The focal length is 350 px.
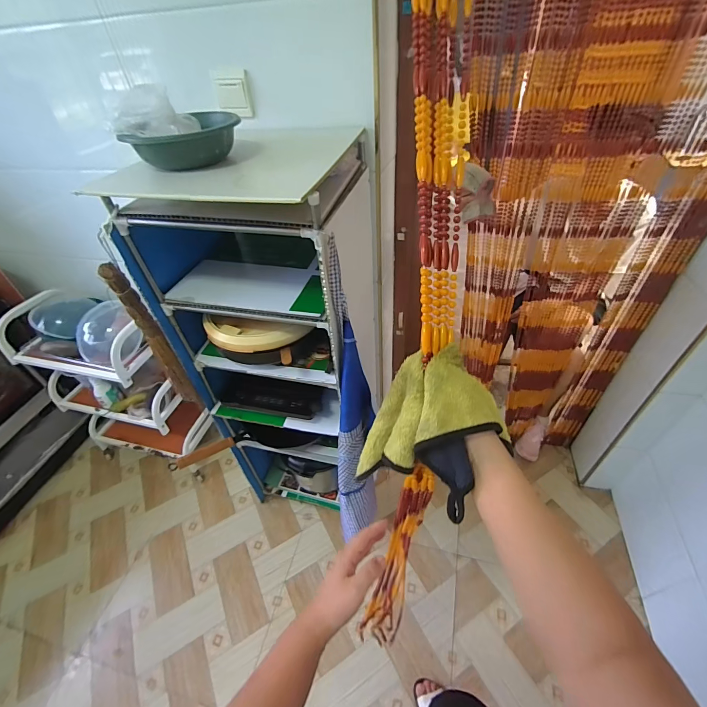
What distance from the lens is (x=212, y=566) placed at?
140.4 centimetres

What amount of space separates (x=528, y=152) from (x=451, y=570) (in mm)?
1402

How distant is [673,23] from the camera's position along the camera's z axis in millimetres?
685

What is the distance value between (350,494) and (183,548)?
960 mm

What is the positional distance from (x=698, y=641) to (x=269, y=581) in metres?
1.343

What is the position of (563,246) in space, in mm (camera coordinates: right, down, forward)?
(613, -313, 1008)

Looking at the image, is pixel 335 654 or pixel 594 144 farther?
pixel 335 654

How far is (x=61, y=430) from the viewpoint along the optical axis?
1782 millimetres

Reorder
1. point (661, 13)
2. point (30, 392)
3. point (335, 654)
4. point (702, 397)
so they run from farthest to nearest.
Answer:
point (30, 392) > point (335, 654) > point (702, 397) > point (661, 13)

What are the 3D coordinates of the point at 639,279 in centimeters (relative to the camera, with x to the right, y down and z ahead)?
(86.7, -22.4, 104.7)

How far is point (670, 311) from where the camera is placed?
103.4cm

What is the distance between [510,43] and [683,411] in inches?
45.49

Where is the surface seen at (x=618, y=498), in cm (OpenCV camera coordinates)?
(106.6, 58.3, 139.1)

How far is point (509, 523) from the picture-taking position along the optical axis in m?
0.347

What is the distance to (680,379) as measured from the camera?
1098 mm

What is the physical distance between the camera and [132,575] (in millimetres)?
1396

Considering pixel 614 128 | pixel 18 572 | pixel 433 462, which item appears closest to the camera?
pixel 433 462

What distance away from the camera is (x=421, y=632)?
1.183m

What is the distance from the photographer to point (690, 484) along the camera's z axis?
3.422ft

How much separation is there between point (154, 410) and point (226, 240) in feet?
2.438

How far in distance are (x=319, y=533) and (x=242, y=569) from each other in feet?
1.071

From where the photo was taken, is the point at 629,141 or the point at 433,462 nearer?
the point at 433,462

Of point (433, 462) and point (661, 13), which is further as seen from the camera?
point (661, 13)
